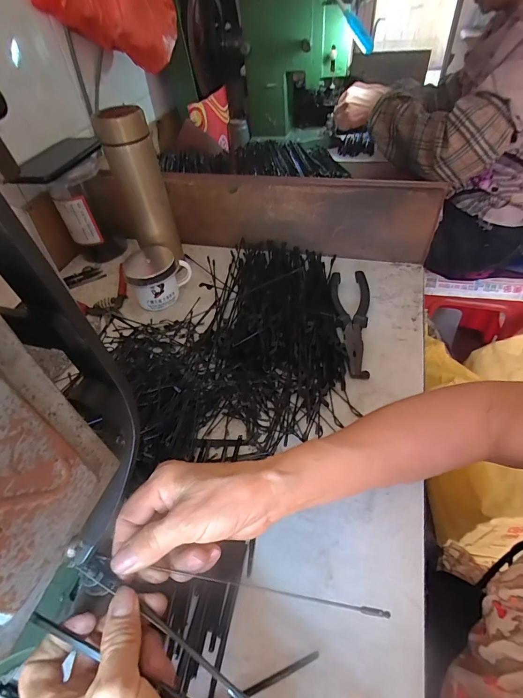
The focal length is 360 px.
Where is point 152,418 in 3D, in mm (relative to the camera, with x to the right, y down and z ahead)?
(-114, 73, 375)

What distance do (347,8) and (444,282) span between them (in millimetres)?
606

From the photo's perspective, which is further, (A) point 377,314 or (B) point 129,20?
(B) point 129,20

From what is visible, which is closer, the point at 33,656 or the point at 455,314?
the point at 33,656

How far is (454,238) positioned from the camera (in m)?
0.817

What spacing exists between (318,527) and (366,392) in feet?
0.507

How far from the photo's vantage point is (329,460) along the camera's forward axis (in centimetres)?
25.8

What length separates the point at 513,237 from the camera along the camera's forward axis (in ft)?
2.580

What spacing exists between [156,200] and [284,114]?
551 mm

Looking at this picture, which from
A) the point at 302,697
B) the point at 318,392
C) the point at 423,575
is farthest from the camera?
the point at 318,392

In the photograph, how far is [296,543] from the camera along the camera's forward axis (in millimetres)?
301

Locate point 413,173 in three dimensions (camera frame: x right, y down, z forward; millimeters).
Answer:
(306, -354, 723)

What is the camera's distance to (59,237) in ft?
1.998

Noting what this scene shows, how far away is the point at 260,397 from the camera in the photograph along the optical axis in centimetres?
40.0

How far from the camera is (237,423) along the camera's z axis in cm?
38.1

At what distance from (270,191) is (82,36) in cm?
40.3

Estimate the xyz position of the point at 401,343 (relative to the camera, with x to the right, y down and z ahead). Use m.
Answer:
(0.172, -0.007, 0.440)

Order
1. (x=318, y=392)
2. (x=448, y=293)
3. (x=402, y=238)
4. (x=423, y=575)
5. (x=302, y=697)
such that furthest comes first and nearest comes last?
1. (x=448, y=293)
2. (x=402, y=238)
3. (x=318, y=392)
4. (x=423, y=575)
5. (x=302, y=697)

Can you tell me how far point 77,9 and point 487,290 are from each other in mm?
980

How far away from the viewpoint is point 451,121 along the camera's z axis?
2.129ft

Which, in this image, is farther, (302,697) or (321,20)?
(321,20)

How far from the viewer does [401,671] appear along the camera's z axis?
0.242m

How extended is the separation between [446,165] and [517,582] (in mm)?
688
